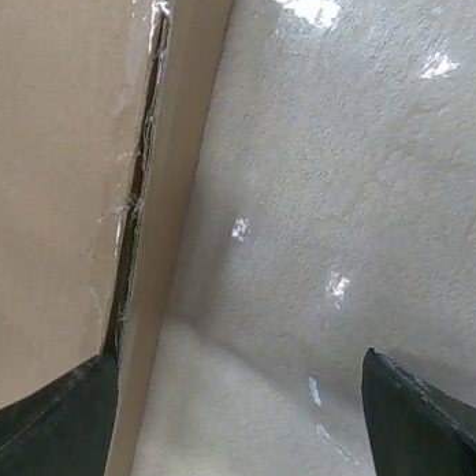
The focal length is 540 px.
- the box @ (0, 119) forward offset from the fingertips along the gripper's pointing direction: 4.2 cm
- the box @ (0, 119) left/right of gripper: left
